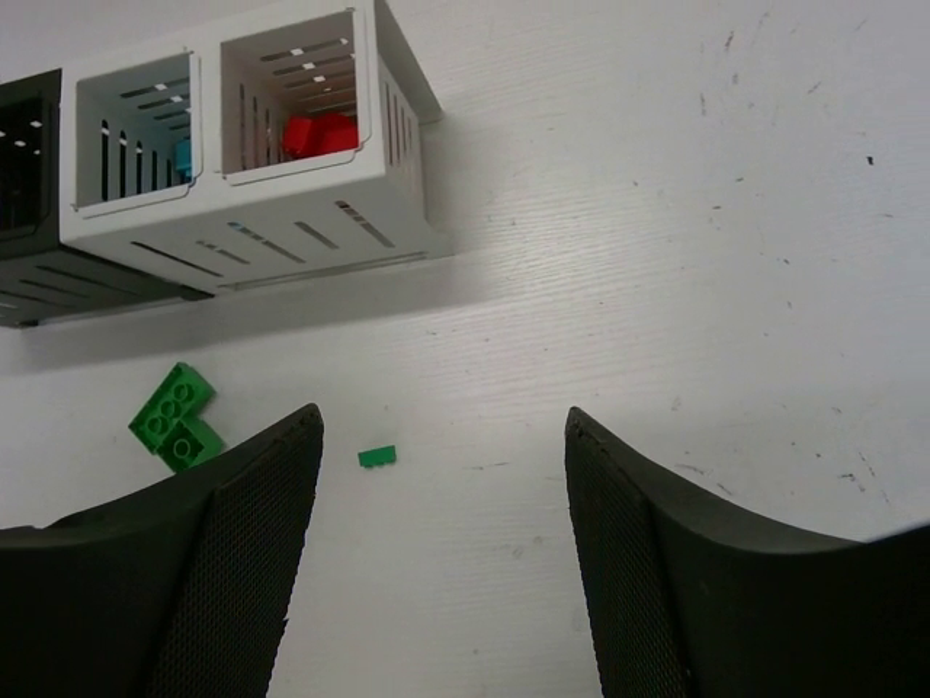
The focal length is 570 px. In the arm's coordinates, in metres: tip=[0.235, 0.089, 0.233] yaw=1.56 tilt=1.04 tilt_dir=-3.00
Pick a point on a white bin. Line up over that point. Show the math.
White bin: pixel (256, 218)
Where the gripper would land: (542, 428)
Gap right in the picture ≈ -0.134 m
Gap up in the picture ≈ 0.108 m
Picture right, in the arm's axes = (cos(yaw), sin(yaw)) = (cos(1.56), sin(1.56)) = (0.011, 1.000)
Picture up, in the arm's axes = (-sin(yaw), cos(yaw)) = (-1.000, 0.011)
Move = gap right * picture right + gap up * picture up = -0.134 * (0.011, 1.000) + 0.108 * (-1.000, 0.011) = (-0.109, -0.133) m
Goal = tip + move = (0.235, 0.089) + (-0.109, -0.133) = (0.126, -0.044) m
Distance to move = sqrt((-0.109)^2 + (-0.133)^2) = 0.172 m
Lined up before the move (within 0.02 m)? 0.172 >= 0.02, so no
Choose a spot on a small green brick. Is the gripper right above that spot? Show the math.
Small green brick: pixel (379, 457)
Where the gripper would land: (542, 428)
Gap right in the picture ≈ -0.108 m
Gap up in the picture ≈ -0.020 m
Picture right, in the arm's axes = (cos(yaw), sin(yaw)) = (cos(1.56), sin(1.56)) = (0.011, 1.000)
Picture up, in the arm's axes = (-sin(yaw), cos(yaw)) = (-1.000, 0.011)
Move = gap right * picture right + gap up * picture up = -0.108 * (0.011, 1.000) + (-0.020) * (-1.000, 0.011) = (0.019, -0.108) m
Goal = tip + move = (0.235, 0.089) + (0.019, -0.108) = (0.254, -0.019) m
Distance to move = sqrt(0.019^2 + (-0.108)^2) = 0.110 m
Lined up (within 0.02 m)? 0.110 >= 0.02, so no
